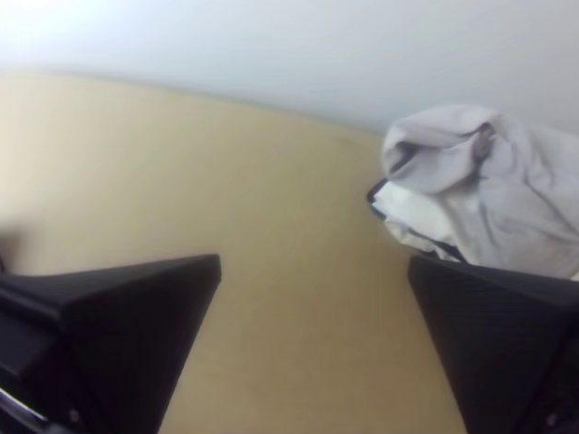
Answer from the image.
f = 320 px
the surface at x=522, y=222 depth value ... 203 millimetres
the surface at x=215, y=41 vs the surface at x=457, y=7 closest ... the surface at x=457, y=7
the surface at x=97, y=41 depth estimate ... 562 millimetres
